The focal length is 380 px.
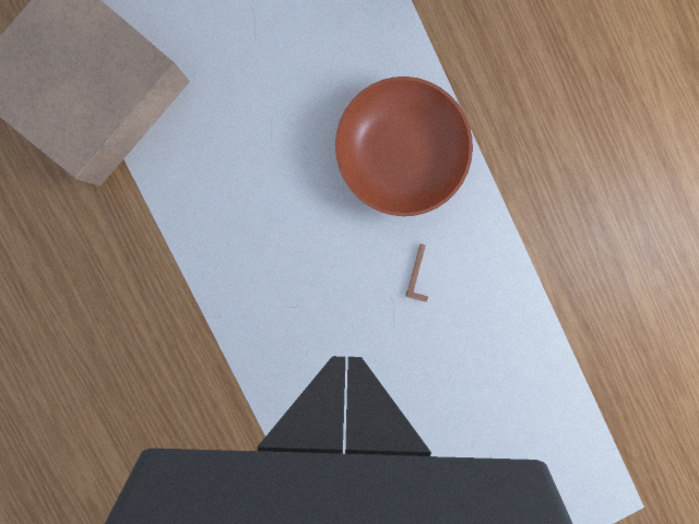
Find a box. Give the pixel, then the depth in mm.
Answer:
(82, 84), 290 mm

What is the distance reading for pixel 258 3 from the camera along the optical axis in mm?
328

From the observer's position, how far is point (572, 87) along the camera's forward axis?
346mm

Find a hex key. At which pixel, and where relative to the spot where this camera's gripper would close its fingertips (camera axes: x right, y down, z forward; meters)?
(415, 275), offset (0.060, -0.026, 0.192)

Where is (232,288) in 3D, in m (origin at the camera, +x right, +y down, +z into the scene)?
(-0.104, 0.024, 0.334)

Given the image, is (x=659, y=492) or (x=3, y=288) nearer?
(x=3, y=288)

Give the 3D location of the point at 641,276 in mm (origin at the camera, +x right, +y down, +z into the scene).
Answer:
(274, 14, 354)

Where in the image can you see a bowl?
(403,146)

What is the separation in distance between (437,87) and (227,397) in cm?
32.3

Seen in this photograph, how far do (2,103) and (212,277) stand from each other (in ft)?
0.663

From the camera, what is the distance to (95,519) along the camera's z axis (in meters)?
0.334

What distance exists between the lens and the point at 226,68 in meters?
0.328

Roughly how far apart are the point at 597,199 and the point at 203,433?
0.418m

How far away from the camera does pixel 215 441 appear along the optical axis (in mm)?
338

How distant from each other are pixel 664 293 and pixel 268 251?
37.2cm

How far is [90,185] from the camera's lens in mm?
325

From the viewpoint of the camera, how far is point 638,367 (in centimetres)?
35.7

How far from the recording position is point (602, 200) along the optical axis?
350 millimetres
